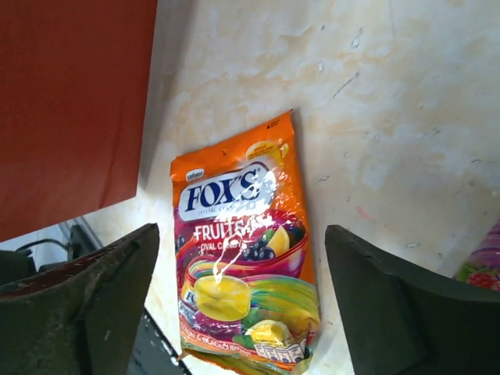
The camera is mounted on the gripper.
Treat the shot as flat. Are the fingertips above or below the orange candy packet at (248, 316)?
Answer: above
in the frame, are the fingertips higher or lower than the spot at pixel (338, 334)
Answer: higher
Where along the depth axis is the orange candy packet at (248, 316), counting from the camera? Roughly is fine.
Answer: 20 cm
